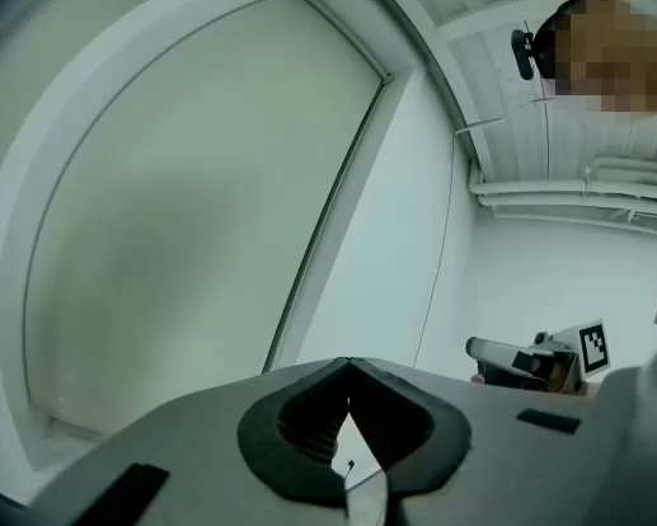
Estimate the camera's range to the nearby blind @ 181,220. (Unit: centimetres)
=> 43 centimetres
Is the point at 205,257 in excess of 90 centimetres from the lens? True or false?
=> false
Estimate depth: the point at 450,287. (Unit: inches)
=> 48 inches
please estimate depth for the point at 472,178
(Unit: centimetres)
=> 136 centimetres
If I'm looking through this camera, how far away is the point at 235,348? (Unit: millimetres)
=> 534 millimetres
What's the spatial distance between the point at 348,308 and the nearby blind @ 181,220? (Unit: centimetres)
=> 55 centimetres
